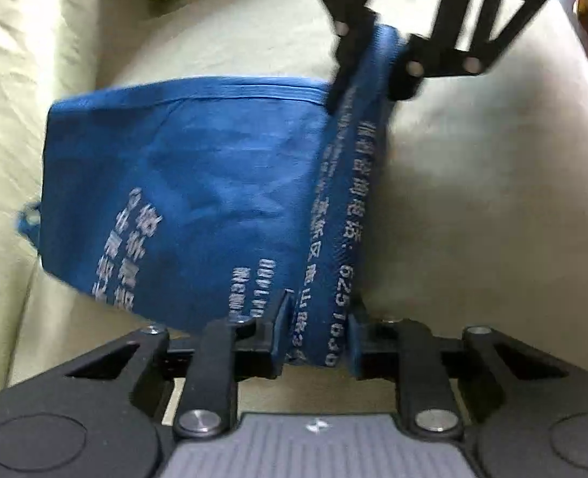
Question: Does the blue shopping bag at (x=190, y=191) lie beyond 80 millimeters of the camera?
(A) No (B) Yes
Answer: B

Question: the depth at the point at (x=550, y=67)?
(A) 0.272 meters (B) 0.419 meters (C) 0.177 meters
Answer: C

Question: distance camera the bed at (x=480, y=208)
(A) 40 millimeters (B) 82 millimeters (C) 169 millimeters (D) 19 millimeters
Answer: C

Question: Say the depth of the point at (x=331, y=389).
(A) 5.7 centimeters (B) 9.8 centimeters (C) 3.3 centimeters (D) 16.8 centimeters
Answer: D

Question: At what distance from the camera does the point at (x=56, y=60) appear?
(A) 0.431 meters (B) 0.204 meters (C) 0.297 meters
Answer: A

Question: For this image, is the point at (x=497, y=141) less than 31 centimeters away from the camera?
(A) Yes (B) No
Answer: A

